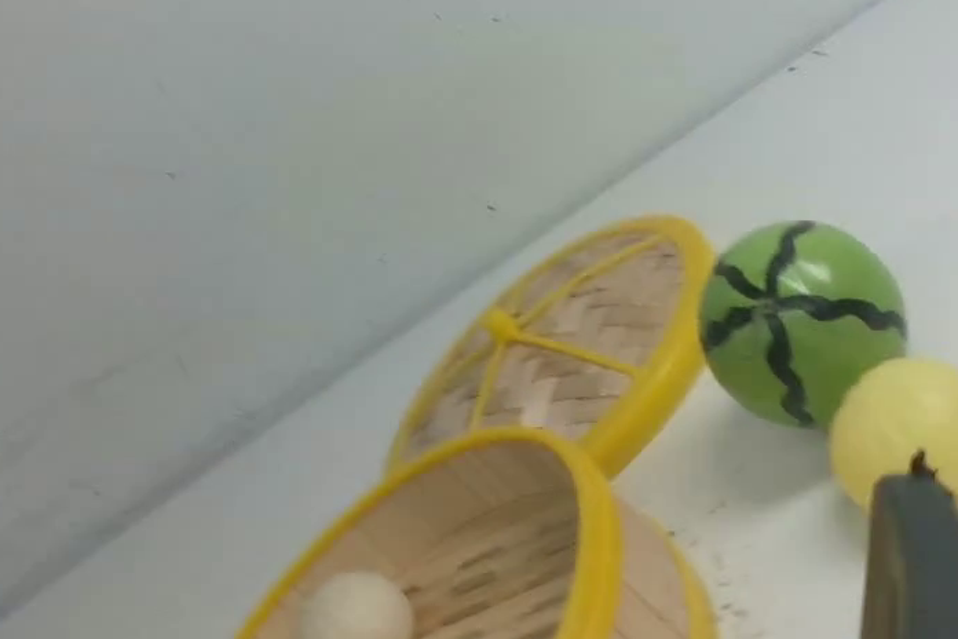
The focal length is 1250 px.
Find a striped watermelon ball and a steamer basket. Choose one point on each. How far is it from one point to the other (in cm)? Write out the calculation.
Striped watermelon ball: at (803, 302), depth ≈ 42.2 cm
Steamer basket: at (614, 623), depth ≈ 38.7 cm
Gap in the image plane ≈ 11.8 cm
Depth gap = 42.2 - 38.7 = 3.5 cm
Straight-line distance = √(gap in the image plane² + depth gap²) = √(11.8² + 3.5²) = 12.3 cm
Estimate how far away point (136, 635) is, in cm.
79.4
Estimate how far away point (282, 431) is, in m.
0.884
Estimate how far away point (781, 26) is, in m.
0.779
